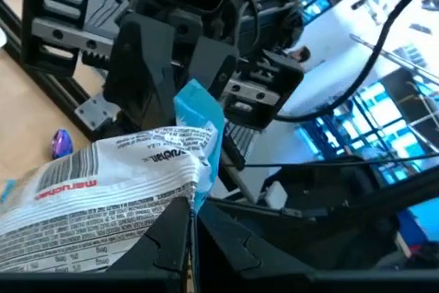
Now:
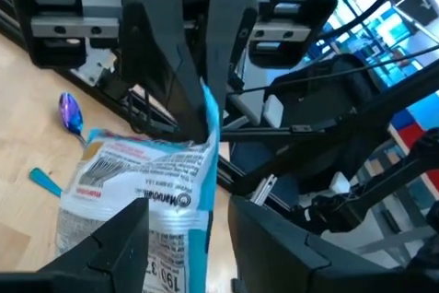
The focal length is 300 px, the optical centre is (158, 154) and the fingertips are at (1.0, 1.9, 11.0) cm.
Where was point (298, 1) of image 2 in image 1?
[273, 71]
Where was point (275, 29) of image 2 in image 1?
[250, 88]
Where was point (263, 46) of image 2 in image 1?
[240, 106]
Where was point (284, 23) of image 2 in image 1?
[259, 86]
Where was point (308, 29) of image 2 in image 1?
[278, 96]
